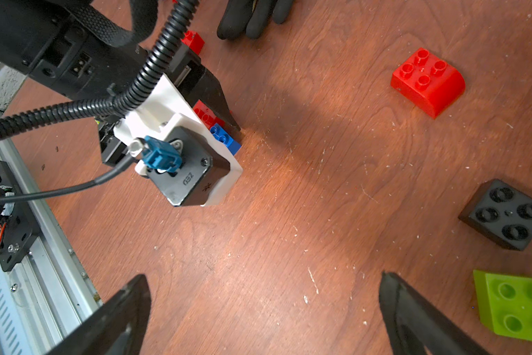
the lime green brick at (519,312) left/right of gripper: Right.
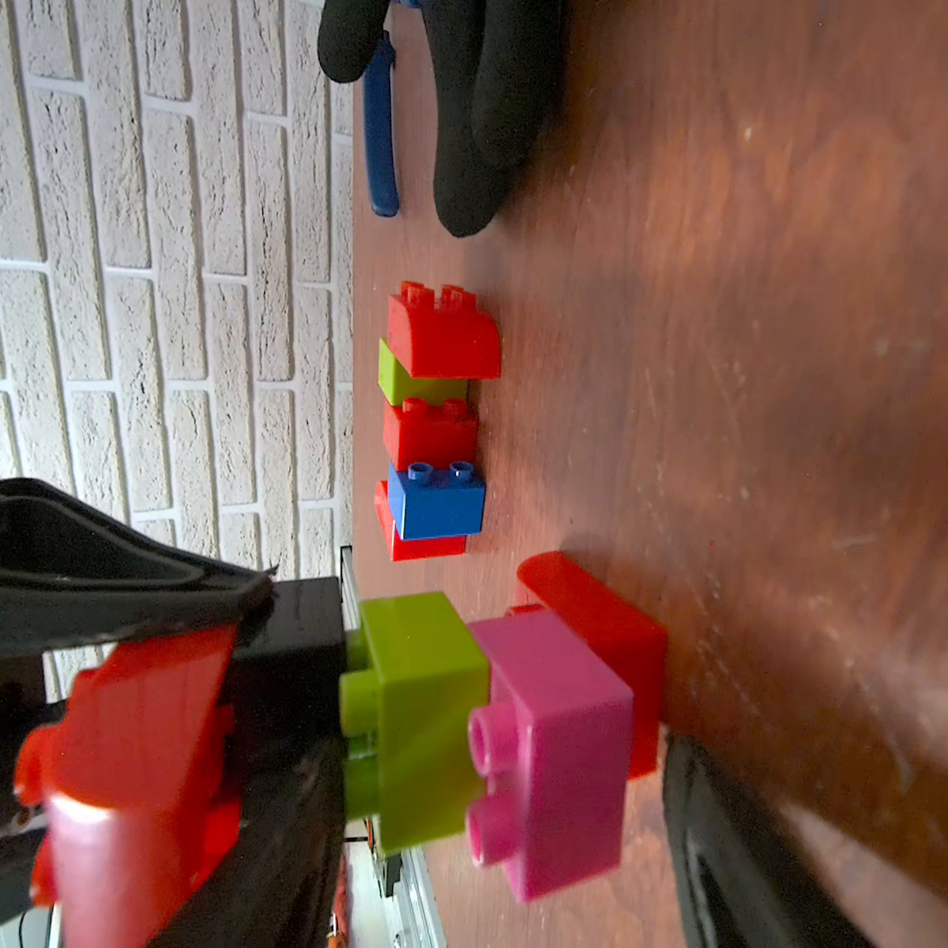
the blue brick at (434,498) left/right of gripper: Left.
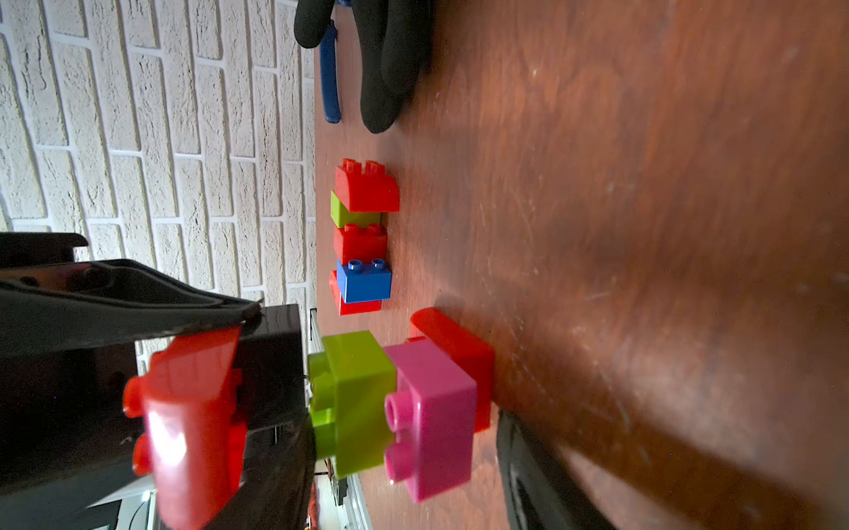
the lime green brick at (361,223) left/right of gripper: Left.
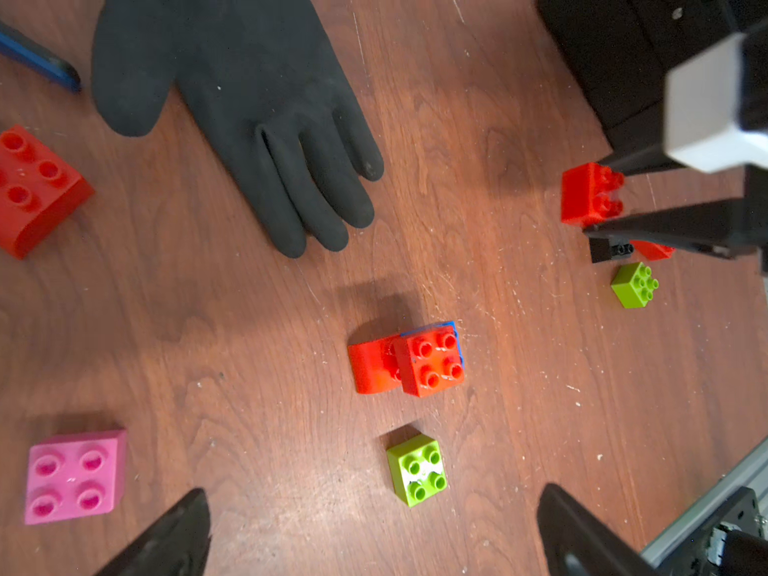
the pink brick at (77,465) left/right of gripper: Left.
